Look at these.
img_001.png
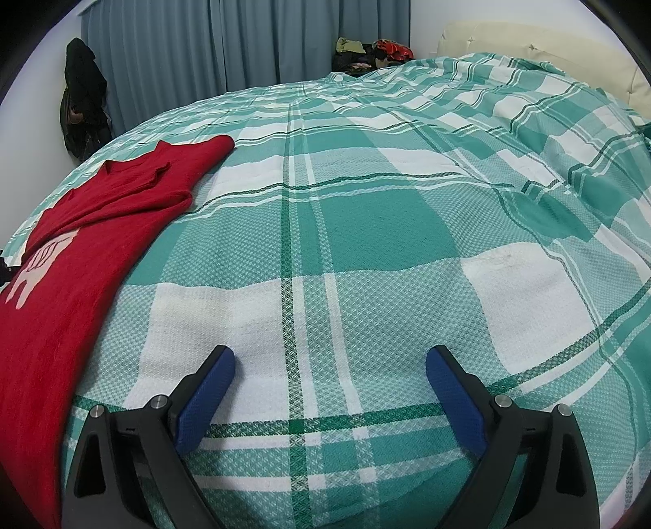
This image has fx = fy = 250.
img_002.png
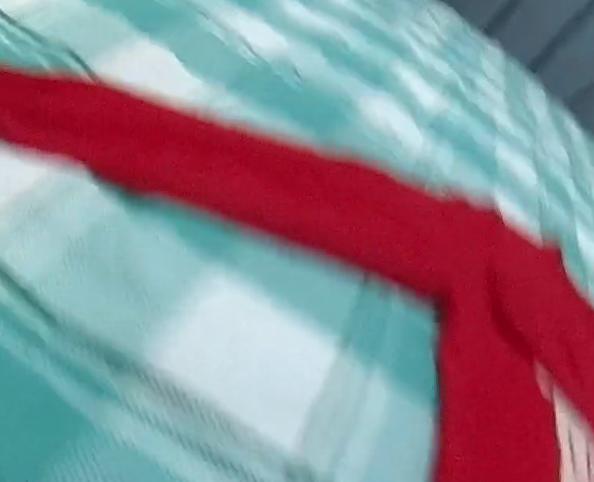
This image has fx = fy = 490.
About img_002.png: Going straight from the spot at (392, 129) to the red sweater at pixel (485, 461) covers 32.4 cm.
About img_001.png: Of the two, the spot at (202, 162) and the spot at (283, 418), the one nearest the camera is the spot at (283, 418).
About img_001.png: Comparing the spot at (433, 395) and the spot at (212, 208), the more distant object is the spot at (212, 208).
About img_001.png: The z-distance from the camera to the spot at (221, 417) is 6.9 cm.
